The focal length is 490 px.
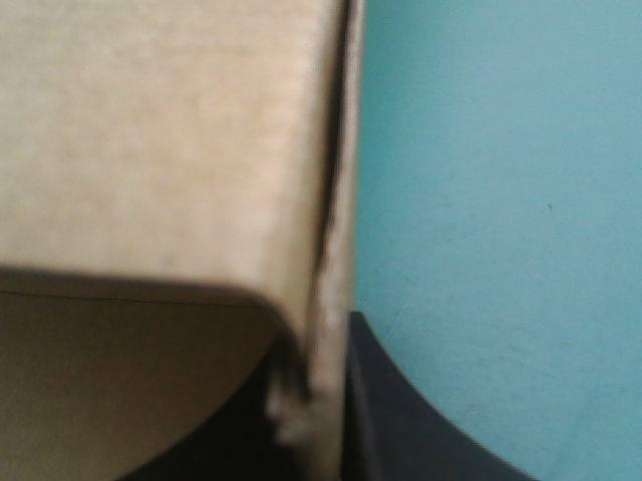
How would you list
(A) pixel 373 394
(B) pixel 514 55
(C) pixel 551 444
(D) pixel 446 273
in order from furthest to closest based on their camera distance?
1. (B) pixel 514 55
2. (D) pixel 446 273
3. (C) pixel 551 444
4. (A) pixel 373 394

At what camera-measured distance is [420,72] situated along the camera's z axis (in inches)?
12.63

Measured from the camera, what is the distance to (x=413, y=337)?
0.771 ft

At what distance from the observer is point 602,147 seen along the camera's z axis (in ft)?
0.88

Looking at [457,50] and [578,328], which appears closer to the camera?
[578,328]

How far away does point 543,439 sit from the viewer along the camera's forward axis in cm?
20.5

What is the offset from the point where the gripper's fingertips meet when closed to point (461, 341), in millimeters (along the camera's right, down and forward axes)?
(64, 25, 108)

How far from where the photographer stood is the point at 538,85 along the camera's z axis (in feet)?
0.97

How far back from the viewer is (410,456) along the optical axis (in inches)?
2.54

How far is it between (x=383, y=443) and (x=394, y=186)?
0.721ft

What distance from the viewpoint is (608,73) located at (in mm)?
293

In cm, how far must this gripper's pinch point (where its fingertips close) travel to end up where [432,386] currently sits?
12.0

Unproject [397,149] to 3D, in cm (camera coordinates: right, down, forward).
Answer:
(4.6, -4.0, 29.3)

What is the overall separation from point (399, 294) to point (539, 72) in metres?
0.17

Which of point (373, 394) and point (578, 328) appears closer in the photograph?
point (373, 394)

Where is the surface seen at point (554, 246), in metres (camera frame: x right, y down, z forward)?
(0.115, 0.014, 0.246)

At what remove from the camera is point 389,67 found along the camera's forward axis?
1.077ft

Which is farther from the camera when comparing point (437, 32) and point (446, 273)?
point (437, 32)

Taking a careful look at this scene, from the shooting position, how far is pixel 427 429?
7.3 centimetres

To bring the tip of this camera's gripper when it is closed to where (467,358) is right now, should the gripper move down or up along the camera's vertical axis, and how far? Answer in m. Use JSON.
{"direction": "down", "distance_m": 0.032}

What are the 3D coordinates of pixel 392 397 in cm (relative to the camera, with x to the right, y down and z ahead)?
(1.2, 3.0, 8.2)

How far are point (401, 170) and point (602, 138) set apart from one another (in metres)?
0.11

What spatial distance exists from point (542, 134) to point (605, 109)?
3.8 cm

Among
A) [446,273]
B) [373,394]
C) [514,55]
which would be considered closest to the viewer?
[373,394]

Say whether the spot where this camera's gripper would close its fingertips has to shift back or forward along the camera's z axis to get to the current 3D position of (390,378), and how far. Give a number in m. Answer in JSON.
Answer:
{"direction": "back", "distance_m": 0.034}

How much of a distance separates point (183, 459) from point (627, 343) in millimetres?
217

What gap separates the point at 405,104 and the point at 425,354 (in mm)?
155
